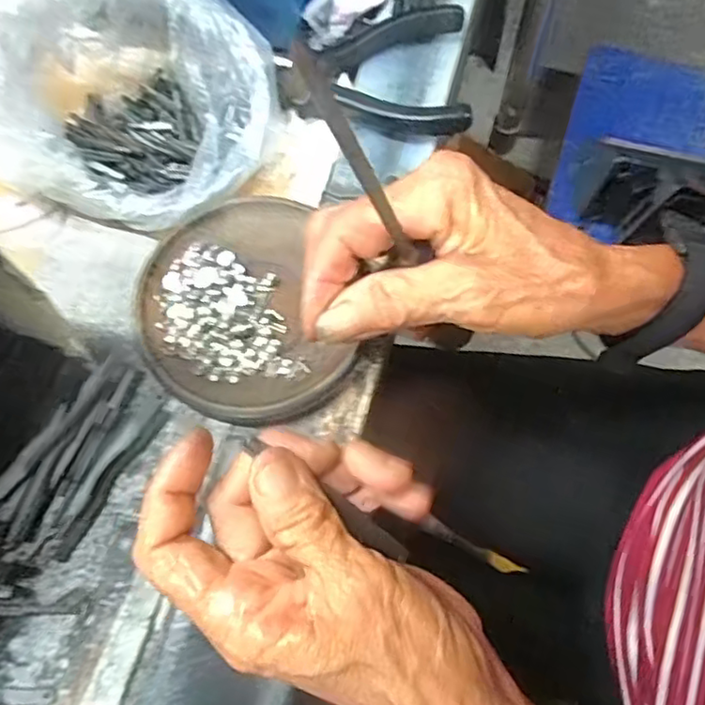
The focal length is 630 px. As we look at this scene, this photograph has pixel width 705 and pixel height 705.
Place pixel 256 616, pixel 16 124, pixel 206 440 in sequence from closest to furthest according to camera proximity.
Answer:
pixel 256 616 → pixel 206 440 → pixel 16 124

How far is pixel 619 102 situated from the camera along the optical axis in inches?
40.47

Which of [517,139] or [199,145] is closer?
[199,145]

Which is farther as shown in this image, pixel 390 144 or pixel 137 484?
pixel 390 144

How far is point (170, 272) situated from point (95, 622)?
0.166 metres

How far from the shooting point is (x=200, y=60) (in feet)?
1.116

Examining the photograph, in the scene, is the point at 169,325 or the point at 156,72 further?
the point at 156,72

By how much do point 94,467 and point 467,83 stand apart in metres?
1.124

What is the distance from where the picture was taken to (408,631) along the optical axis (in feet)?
0.569

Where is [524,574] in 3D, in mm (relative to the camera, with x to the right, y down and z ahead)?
(122, 158, 425)

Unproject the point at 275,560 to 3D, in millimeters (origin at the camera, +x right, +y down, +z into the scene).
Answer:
(-25, 69, 202)

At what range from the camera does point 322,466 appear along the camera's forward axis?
210mm

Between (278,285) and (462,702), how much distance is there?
0.217 metres

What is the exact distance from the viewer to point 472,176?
0.217m

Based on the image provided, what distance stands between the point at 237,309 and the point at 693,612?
26.5cm

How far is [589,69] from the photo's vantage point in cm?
103.4

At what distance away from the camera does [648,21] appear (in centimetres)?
122.9

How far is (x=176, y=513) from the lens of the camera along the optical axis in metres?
0.196

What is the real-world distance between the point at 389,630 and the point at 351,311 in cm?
10.9

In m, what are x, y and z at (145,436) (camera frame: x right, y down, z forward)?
(-0.098, 0.041, 0.304)

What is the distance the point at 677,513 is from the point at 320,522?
0.219 m

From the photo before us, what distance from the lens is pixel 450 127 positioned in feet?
1.121

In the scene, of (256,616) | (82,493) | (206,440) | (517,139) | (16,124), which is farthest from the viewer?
(517,139)
